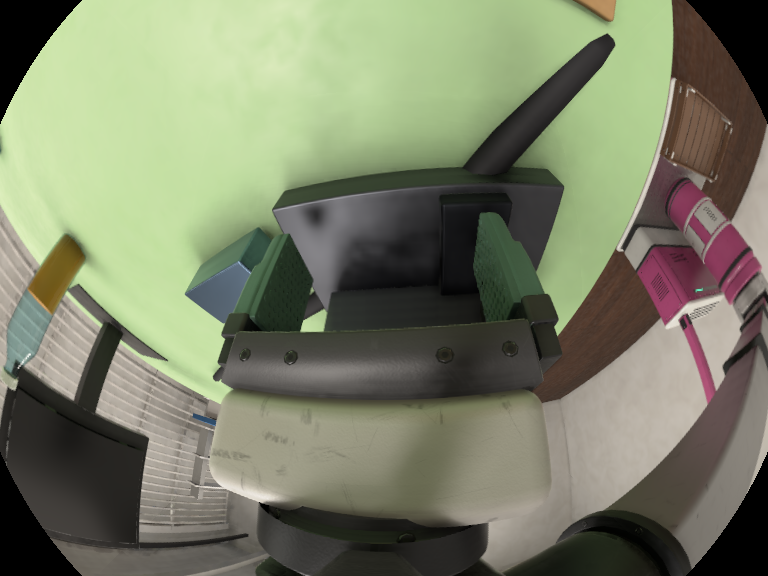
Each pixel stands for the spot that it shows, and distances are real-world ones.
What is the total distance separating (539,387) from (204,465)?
17.879 feet

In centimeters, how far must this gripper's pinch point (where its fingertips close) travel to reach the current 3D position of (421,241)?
3.6

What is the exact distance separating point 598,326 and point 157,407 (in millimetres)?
6250

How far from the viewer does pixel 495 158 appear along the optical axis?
0.395 ft

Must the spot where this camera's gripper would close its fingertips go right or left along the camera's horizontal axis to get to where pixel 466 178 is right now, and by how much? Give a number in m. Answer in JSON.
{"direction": "right", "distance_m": 0.045}

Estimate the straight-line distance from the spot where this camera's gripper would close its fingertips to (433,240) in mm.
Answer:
40

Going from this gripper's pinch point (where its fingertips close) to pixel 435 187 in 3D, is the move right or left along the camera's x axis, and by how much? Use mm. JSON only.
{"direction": "right", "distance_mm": 27}

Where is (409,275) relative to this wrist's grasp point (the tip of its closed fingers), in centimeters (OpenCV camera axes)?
(1.7, 1.1, 5.1)

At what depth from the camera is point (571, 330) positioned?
1.879 meters

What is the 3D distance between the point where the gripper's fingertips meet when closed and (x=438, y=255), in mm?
49

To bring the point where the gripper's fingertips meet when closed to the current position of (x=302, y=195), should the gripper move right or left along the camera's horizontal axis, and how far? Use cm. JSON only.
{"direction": "left", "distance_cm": 5.1}

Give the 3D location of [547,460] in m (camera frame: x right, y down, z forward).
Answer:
(0.038, 0.040, 0.040)

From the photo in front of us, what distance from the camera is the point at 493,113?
4.27 inches

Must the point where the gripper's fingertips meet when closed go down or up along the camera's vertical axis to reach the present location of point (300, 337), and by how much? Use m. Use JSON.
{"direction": "down", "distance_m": 0.035}

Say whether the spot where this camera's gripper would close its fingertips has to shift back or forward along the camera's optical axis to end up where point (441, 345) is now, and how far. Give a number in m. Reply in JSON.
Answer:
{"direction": "back", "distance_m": 0.066}

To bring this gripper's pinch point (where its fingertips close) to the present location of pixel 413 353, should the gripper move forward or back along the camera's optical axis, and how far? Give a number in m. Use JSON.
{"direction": "back", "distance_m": 0.066}

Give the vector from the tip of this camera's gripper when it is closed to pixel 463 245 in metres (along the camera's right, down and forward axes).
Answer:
(0.046, -0.005, 0.011)

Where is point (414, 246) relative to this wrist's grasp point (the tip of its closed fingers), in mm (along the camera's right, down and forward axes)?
(19, -6, 29)

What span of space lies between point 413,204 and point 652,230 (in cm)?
130.5

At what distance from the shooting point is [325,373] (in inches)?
2.50
